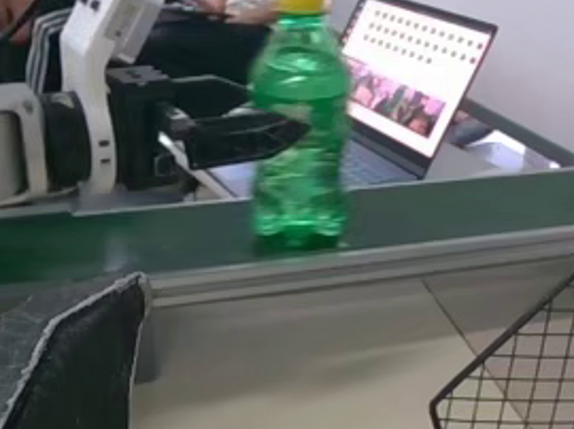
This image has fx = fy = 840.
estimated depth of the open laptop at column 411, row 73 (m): 1.14
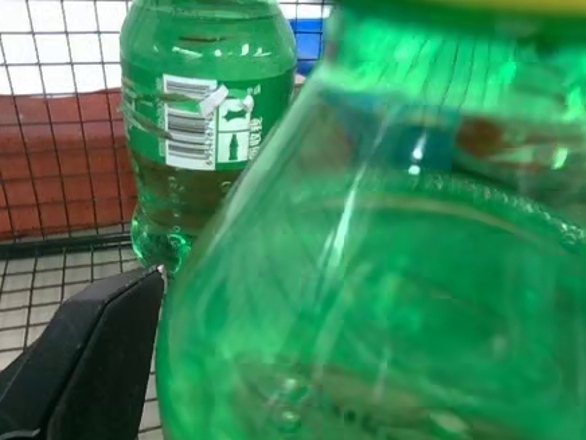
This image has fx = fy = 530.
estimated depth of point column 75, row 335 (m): 0.07
